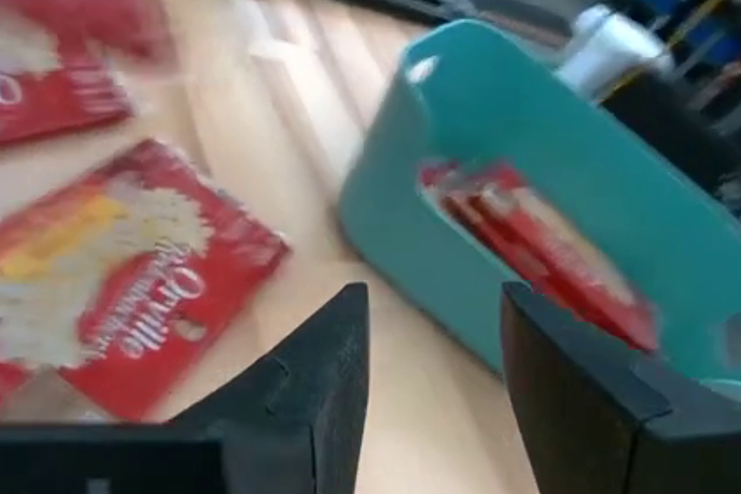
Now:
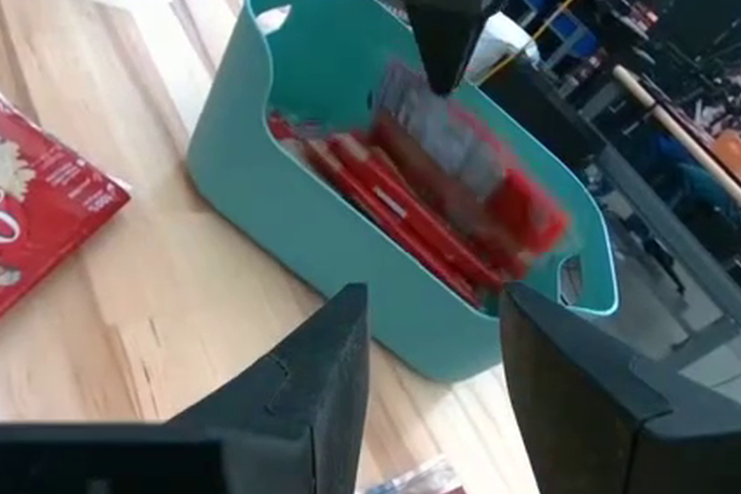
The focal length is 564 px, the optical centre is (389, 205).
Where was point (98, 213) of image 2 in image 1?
[264, 266]
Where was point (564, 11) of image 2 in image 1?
[700, 16]
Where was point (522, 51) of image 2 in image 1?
[653, 61]
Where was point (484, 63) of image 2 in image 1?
[610, 76]
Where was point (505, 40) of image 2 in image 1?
[633, 50]
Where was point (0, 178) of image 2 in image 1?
[186, 235]
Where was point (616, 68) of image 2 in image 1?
out of view
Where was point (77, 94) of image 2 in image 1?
[241, 147]
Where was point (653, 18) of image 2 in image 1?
out of view
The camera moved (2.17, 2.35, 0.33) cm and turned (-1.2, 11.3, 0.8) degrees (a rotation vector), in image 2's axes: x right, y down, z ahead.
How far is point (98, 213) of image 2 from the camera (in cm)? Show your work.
Match in image 1: (264, 266)
Lens distortion: small
Corrected for the turn = (264, 266) rotated by (1.2, -11.3, -0.8) degrees = (142, 260)
Shift in y = 260 - 213 = 47 px
Pixels from centre = 260 - 205 = 55 px
Depth = (focal length * move down - pixels from centre * move ahead) / shift = (564 * 2.35 - 55 * 0.33) / 47 = (1325.4 - 18.15) / 47 = 1307.25 / 47 = 27.8 cm
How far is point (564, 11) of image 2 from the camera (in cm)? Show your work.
Match in image 1: (700, 16)
Lens distortion: small
Corrected for the turn = (700, 16) rotated by (1.2, -11.3, -0.8) degrees = (567, 15)
Shift in y = 15 - 11 = 4 px, too small to triangulate
Estimated depth: about 290.1 cm
